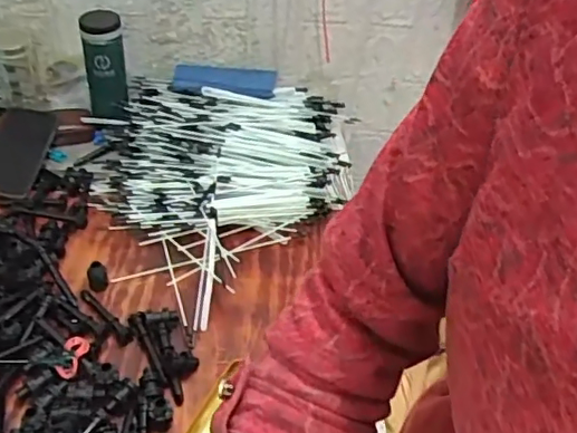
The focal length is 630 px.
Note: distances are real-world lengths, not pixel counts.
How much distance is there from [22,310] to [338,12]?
0.67 metres

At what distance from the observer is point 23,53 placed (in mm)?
1027

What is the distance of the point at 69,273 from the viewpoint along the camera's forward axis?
0.80 m

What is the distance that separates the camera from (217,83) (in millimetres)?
1031

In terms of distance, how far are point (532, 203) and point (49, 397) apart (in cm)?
56.9

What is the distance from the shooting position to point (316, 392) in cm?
34.1

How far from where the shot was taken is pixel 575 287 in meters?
0.20

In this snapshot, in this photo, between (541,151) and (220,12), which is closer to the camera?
(541,151)

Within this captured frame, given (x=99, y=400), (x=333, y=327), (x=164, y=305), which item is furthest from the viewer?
(x=164, y=305)

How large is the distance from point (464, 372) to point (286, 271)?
55.8 centimetres

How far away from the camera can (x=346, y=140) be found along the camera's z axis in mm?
1148

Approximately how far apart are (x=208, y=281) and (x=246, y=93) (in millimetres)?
400

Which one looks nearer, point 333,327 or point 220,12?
point 333,327

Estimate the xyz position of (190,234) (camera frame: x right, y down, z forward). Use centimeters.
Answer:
(-12.8, 2.4, 80.8)

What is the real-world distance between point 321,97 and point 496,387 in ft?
2.90

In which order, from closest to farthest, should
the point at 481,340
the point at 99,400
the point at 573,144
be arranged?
the point at 573,144 < the point at 481,340 < the point at 99,400

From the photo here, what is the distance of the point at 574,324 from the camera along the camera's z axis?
19.1cm

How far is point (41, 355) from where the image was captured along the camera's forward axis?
673 millimetres

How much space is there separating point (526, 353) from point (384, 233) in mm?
114

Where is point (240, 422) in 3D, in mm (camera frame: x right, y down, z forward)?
(-27, 114, 347)

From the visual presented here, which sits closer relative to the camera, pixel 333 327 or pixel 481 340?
pixel 481 340

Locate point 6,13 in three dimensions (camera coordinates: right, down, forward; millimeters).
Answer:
(-465, -333, 1014)

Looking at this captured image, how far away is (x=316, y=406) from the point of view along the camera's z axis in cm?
33.7
